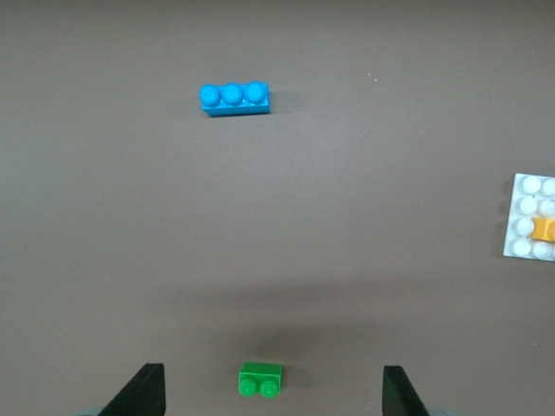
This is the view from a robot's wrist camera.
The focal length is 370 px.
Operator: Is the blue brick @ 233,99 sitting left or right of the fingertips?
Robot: It's left for the blue brick @ 233,99.
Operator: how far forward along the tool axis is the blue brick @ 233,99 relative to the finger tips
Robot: Estimated 14.2 inches.
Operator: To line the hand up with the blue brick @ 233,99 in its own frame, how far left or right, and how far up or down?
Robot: Move the gripper 3.1 inches to the left and 8.4 inches up.
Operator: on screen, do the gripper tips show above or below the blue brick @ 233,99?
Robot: In the camera image, the gripper tips are below the blue brick @ 233,99.
